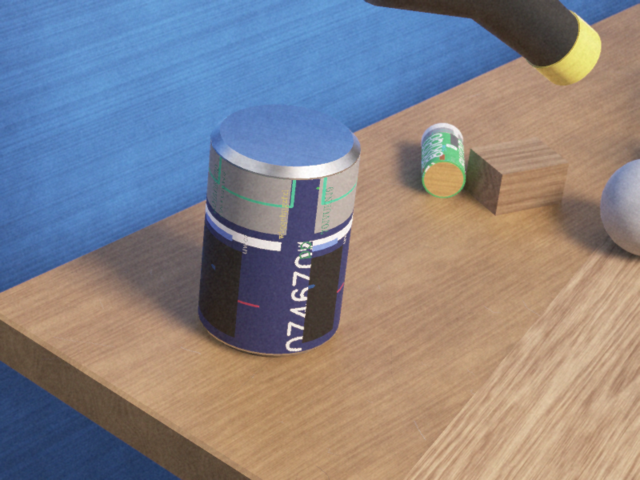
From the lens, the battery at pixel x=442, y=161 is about 1013 millimeters away.
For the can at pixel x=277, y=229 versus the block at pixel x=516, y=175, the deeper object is the block.
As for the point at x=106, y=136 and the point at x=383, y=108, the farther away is the point at x=383, y=108.
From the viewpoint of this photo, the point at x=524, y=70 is 1199 millimeters away.
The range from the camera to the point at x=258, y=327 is 850 millimeters.
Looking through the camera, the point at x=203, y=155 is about 1179 millimeters away.
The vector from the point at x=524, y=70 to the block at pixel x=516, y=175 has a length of 212 millimeters.
